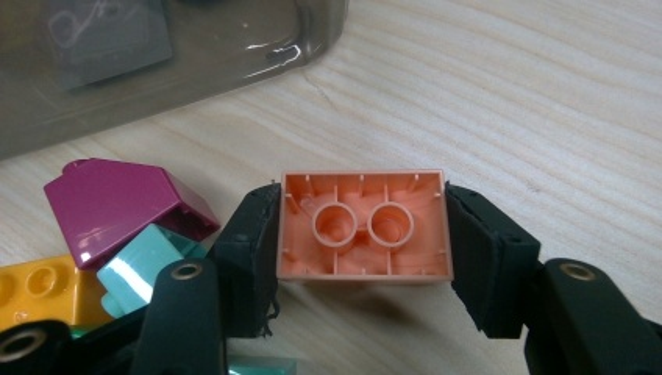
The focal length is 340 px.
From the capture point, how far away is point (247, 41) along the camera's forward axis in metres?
0.15

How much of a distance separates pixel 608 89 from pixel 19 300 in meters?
0.22

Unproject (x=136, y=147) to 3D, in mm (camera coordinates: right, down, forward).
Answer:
(-77, -16, 135)

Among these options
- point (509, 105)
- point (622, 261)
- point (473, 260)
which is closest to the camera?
point (473, 260)

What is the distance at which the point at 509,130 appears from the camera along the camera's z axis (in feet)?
0.42

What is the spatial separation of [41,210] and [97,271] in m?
0.06

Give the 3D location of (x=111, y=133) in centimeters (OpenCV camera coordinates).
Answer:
(-8.9, -2.2, 13.8)

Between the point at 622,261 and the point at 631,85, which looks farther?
the point at 631,85

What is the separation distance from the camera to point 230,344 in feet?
0.35

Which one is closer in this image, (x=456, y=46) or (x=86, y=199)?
(x=86, y=199)

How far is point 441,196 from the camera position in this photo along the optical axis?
0.09 meters

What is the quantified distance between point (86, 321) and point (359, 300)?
8.3cm

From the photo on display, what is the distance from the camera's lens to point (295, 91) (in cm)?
14.0

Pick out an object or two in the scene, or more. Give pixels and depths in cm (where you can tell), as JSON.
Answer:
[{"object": "teal brick", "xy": [138, 263], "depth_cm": 8.8}, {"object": "magenta brick", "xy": [116, 207], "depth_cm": 9.4}, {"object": "peach-orange toy brick", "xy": [364, 227]}, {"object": "yellow brick", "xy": [42, 289], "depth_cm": 9.9}]

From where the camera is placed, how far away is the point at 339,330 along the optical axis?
10.9cm

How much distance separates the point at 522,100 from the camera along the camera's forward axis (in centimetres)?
13.3

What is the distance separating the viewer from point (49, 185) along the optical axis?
97 millimetres

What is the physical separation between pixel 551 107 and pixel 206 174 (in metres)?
0.14
